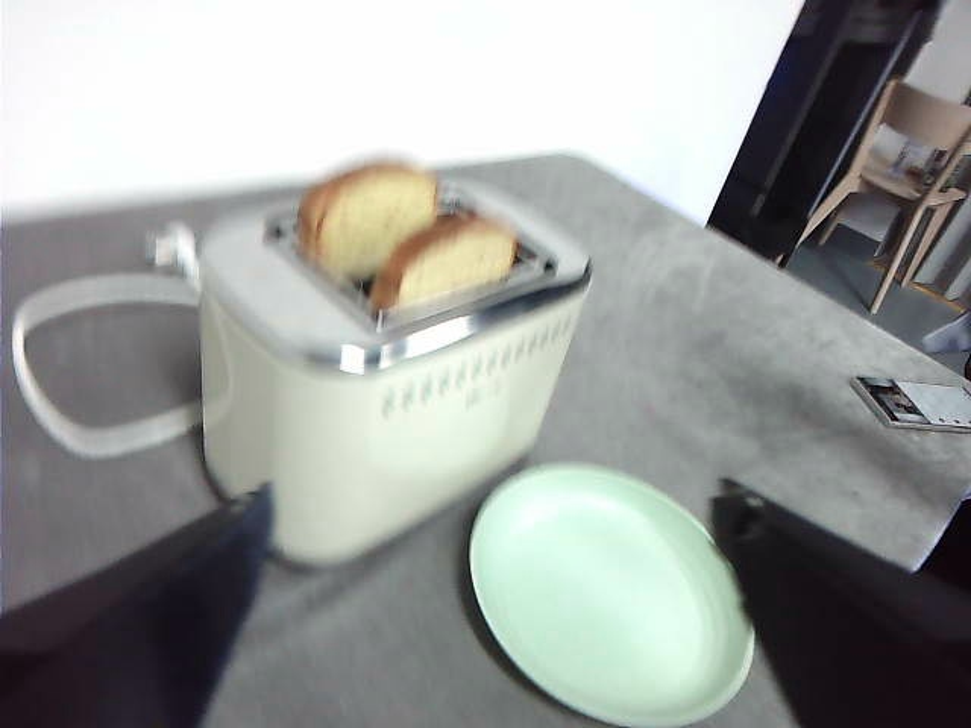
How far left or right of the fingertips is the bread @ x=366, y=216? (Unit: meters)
0.082 to the left
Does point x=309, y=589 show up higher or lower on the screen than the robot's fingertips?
lower
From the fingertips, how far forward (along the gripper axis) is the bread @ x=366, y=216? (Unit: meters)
0.325
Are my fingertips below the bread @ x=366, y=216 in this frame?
yes
